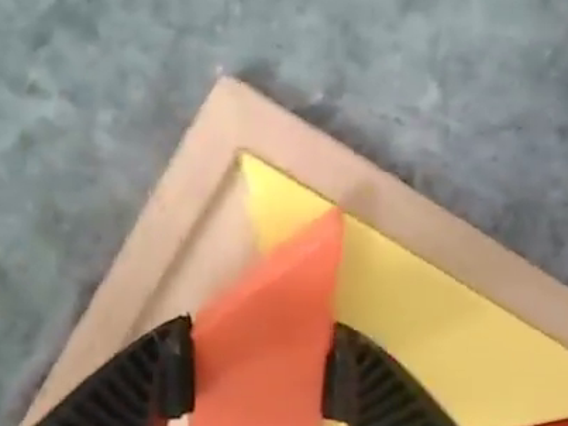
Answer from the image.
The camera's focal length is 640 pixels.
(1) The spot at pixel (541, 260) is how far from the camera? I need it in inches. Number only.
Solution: 5.2
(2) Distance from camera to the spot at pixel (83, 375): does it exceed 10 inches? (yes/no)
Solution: no
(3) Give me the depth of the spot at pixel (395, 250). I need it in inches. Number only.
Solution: 4.9
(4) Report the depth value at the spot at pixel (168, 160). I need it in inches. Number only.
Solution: 4.9
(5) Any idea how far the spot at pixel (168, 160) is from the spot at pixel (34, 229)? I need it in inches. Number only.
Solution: 1.2
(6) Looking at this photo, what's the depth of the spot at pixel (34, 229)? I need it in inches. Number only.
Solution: 5.0
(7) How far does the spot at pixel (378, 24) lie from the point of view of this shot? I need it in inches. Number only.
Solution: 4.7
